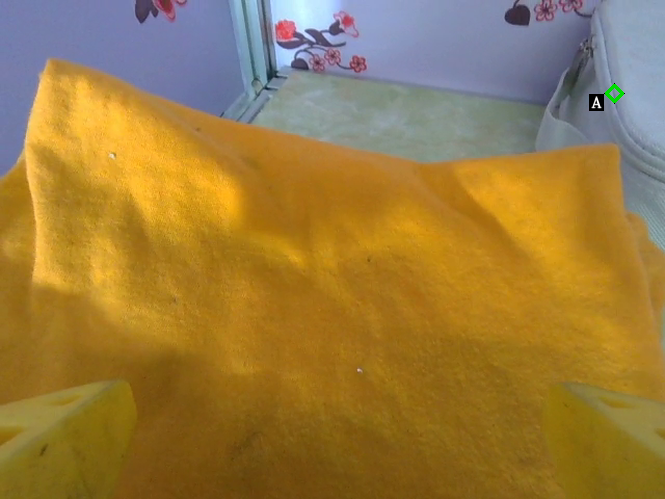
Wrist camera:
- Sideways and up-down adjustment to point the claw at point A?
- Right: 17.5cm; up: 3.3cm
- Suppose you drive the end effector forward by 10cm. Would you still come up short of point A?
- Yes
